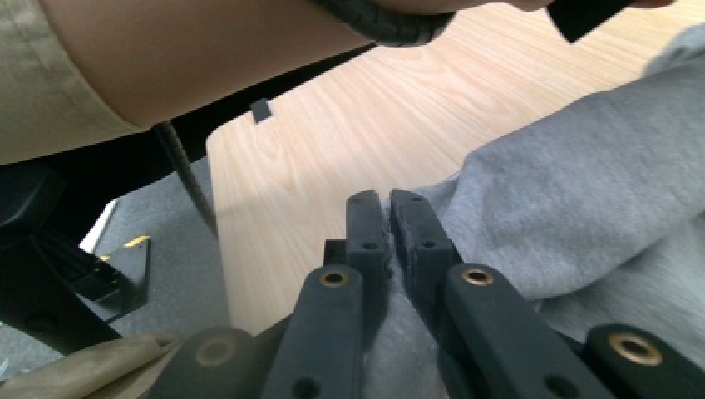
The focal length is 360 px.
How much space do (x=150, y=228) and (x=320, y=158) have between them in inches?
54.84

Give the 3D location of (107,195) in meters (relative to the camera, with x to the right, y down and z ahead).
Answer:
(-0.916, -0.013, 1.345)

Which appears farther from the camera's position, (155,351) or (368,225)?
(155,351)

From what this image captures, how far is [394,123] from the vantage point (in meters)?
0.33

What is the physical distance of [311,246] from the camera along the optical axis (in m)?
0.26

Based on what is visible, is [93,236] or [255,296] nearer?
[255,296]

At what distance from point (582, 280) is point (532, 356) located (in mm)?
102

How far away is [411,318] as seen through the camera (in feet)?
0.28

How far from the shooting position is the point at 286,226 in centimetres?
28.2

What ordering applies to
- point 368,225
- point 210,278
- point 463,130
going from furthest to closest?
point 210,278, point 463,130, point 368,225

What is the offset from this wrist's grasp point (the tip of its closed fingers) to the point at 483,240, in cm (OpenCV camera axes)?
(4.7, 1.1, 4.2)

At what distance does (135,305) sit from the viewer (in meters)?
1.20

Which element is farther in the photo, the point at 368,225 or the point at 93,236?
the point at 93,236

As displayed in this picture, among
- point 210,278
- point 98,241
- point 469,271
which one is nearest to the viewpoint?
point 469,271

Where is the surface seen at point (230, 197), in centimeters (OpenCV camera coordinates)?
(-11.1, -0.2, 33.1)

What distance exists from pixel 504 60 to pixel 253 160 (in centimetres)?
25.7

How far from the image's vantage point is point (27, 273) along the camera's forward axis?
0.35 meters

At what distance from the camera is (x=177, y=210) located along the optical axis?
148.3cm

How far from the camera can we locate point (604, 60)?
0.29 m

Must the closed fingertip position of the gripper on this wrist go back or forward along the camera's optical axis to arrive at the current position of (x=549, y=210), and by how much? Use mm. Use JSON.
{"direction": "forward", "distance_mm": 37}

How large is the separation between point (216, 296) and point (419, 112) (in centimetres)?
100.3

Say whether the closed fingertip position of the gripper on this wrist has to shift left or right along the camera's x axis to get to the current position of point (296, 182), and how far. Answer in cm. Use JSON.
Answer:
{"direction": "left", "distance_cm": 5.7}

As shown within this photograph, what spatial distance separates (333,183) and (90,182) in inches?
53.48

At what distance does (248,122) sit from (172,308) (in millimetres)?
966

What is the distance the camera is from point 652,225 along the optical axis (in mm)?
131

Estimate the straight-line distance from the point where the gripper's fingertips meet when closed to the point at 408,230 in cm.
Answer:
2.0

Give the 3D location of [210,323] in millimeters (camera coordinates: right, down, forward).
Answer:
(-417, 368, 1062)
